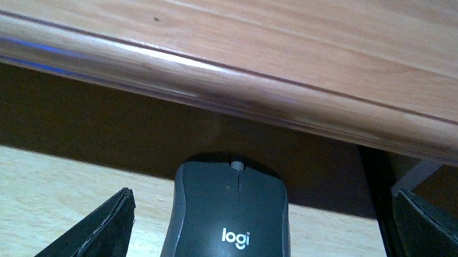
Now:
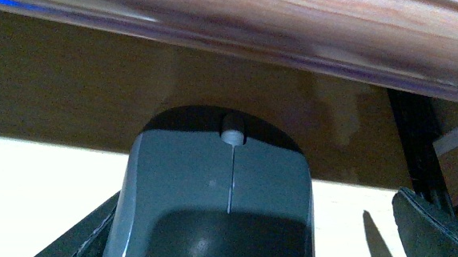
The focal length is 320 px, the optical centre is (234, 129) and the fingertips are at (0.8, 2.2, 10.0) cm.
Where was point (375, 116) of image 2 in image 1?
[350, 169]
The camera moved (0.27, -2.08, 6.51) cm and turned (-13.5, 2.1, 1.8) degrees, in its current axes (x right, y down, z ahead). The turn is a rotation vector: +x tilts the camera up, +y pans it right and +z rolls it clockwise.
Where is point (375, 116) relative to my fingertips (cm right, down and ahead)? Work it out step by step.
Same point in image 1: (350, 169)
Lens distortion: small
Corrected for the turn = (350, 169) rotated by (13.5, -2.1, -1.8) degrees = (337, 90)
Disparity in x = 337 - 375 = -38 px
Pixels from centre = 337 - 234 = 103 px
Depth = (focal length * move right - pixels from centre * move ahead) / disparity = (320 * 0.27 - 103 * 6.51) / (-38) = (86.4 - 670.53) / (-38) = -584.13 / (-38) = 15.4 cm
Right of the camera = (x - centre x) * depth / focal length = (375 - 234) * 15.4 / 320 = 6.8 cm
Down from the camera = (y - centre y) * depth / focal length = (116 - 129) * 15.4 / 320 = -0.6 cm
Offset = (right, down, depth) - fingertips = (6.8, -0.6, 15.4) - (0.8, 2.2, 10.0) = (6.0, -2.8, 5.4) cm
Would closing now pinch that exact spot? no
